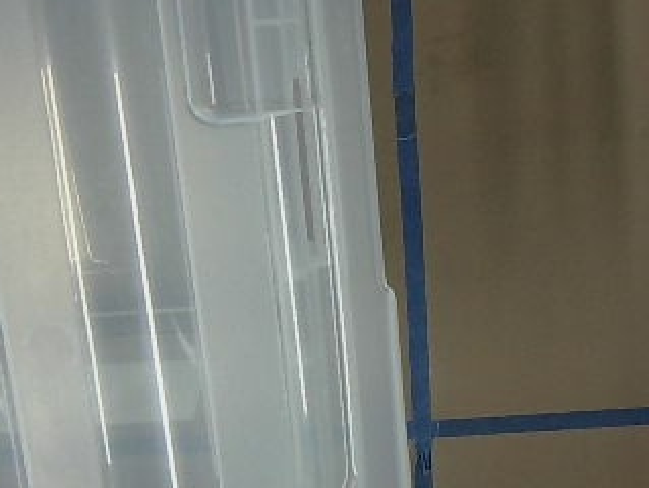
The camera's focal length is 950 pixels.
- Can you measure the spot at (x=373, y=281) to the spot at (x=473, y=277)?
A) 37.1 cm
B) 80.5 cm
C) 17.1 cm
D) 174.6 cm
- C
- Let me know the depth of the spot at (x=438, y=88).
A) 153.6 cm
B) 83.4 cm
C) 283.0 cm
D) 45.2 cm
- D
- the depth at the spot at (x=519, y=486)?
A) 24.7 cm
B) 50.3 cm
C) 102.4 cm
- B
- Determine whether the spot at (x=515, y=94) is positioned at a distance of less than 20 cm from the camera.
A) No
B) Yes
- A
